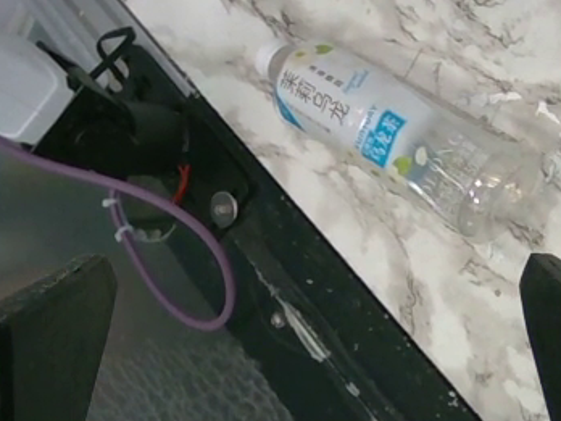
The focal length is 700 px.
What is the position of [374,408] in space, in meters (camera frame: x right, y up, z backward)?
(0.069, -0.142, -0.505)

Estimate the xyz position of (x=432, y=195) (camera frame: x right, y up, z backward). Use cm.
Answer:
(8.7, 0.8, -39.2)

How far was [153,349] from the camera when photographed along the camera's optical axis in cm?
66.4

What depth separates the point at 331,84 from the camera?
435 millimetres

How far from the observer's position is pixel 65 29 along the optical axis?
2.376ft

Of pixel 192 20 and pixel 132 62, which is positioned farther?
pixel 132 62

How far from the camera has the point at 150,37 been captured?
25.20 inches

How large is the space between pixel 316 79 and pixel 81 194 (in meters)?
0.364

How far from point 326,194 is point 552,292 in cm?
39.6

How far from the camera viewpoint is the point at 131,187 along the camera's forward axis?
21.62 inches

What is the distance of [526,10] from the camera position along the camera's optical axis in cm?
41.0

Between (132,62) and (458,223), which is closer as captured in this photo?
(458,223)

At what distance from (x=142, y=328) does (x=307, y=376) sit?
19.8cm

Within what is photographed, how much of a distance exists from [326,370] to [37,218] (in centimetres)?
40.5

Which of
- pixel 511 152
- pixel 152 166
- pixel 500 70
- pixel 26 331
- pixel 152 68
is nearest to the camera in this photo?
pixel 26 331

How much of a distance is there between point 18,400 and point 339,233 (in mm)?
415

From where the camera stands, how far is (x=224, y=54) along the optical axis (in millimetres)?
580

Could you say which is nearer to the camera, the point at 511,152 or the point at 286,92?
the point at 511,152

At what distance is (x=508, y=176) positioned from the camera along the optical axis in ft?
1.292

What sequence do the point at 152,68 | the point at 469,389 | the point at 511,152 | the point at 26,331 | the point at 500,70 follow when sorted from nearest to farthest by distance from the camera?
the point at 26,331 → the point at 511,152 → the point at 500,70 → the point at 469,389 → the point at 152,68

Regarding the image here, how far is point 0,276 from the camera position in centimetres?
84.0

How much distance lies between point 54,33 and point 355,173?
1.319ft

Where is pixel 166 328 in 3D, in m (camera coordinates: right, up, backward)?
(-0.101, -0.105, -0.648)
